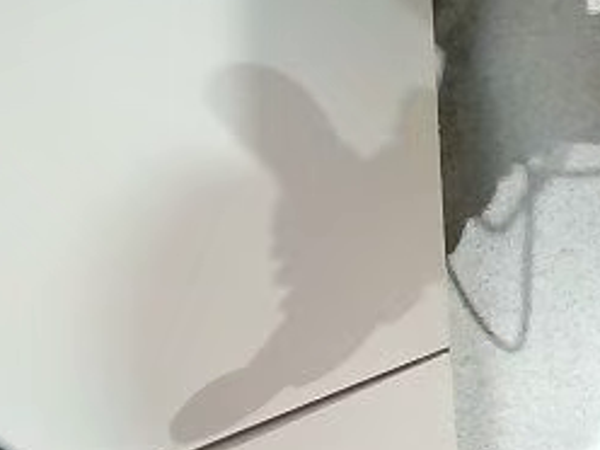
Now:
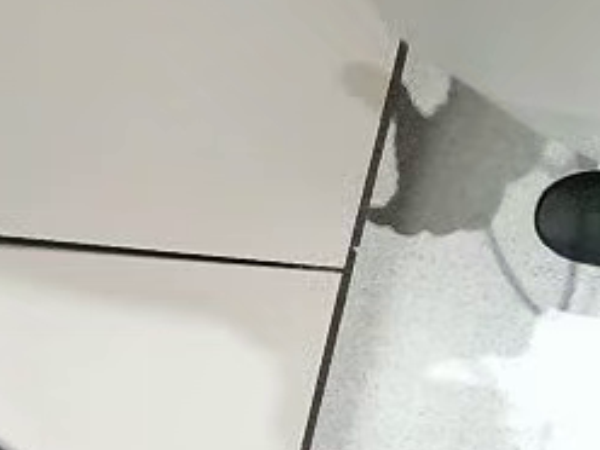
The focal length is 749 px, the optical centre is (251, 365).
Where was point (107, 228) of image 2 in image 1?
[255, 394]
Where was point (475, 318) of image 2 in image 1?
[595, 353]
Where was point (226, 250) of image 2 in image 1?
[351, 370]
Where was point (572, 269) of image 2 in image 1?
out of view
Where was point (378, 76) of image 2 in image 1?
[425, 151]
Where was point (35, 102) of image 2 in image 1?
[172, 297]
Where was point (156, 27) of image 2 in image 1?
[248, 182]
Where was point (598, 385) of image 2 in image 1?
out of view
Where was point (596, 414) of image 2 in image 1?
out of view
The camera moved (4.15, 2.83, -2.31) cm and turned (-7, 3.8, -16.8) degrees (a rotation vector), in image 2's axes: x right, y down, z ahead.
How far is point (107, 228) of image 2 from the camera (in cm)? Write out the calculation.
Same point in image 1: (255, 394)
Lens distortion: small
Corrected for the turn = (255, 394) rotated by (7, -3.8, 16.8) degrees = (211, 296)
Shift in x = 211 - 107 = 104 px
Pixels from centre = 211 - 251 = -40 px
Depth = (focal length * move right - pixels from centre * move ahead) / shift = (749 * 4.15 - (-40) * (-2.31)) / 104 = (3108.35 - 92.4) / 104 = 3015.95 / 104 = 29.0 cm
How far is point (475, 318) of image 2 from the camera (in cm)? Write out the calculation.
Same point in image 1: (595, 353)
Lens distortion: too large to triangulate
Depth by eye: about 61.2 cm
